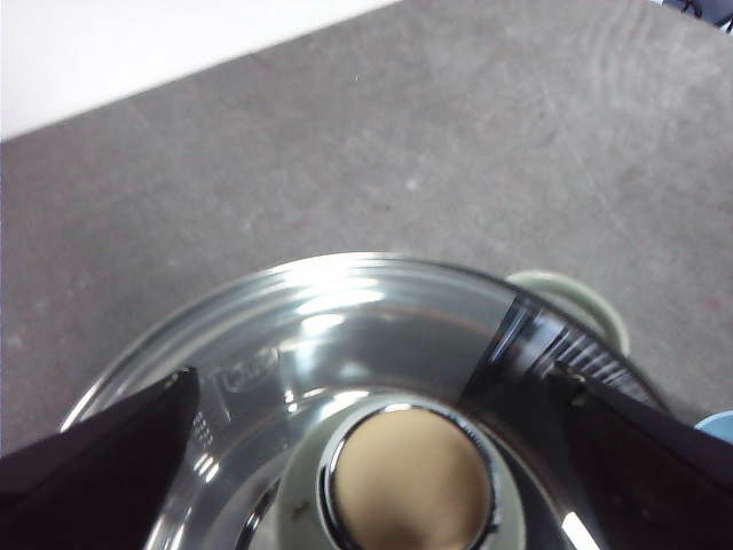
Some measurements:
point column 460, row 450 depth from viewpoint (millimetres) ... 138
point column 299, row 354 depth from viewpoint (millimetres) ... 240
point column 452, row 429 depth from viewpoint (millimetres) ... 142
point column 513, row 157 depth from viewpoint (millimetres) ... 514
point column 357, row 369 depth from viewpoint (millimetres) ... 252
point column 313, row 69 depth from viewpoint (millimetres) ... 593
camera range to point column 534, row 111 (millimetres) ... 563
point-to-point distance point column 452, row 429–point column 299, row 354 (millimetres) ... 113
